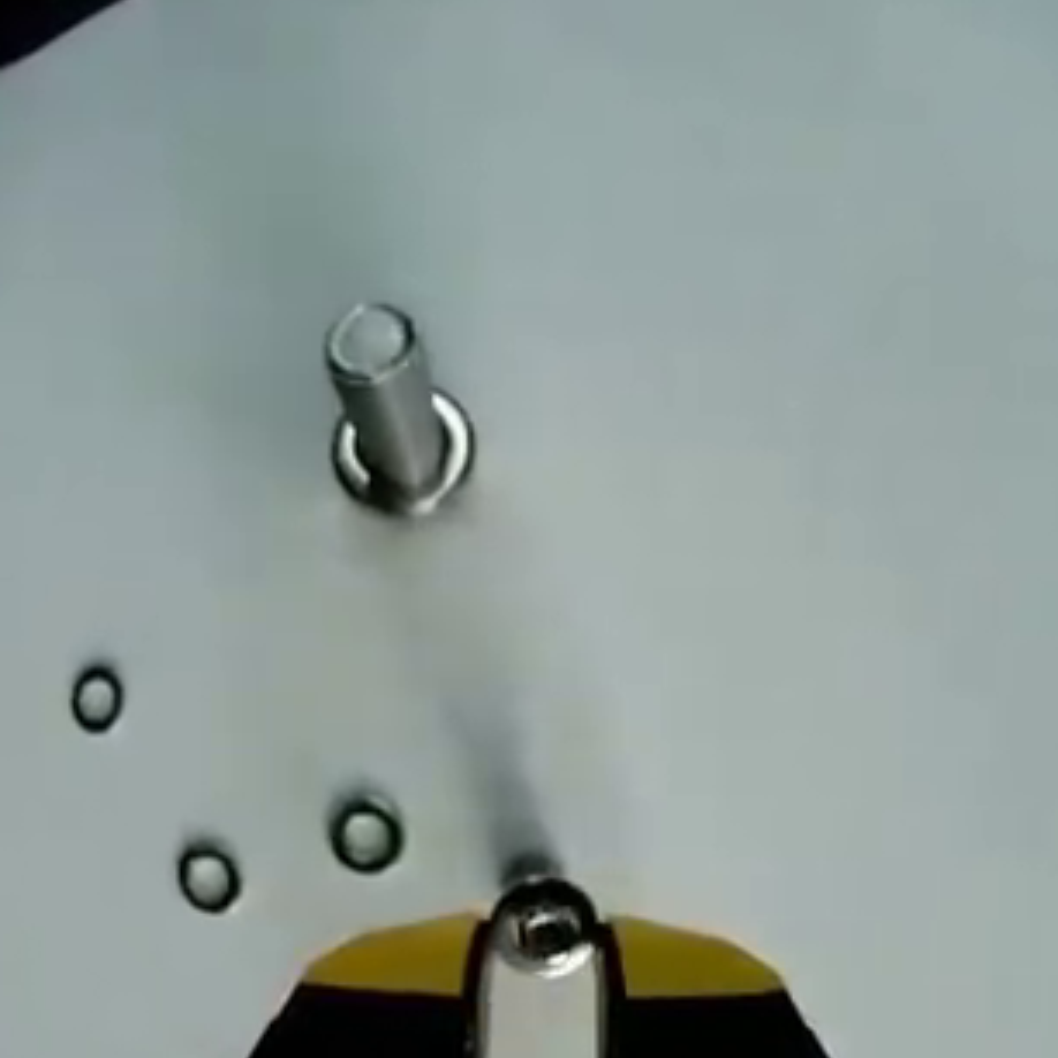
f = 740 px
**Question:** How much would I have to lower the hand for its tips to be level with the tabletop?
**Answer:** 4.4 centimeters.

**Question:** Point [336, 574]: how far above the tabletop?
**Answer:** 0.0 centimeters.

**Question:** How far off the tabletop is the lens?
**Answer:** 18.0 centimeters.

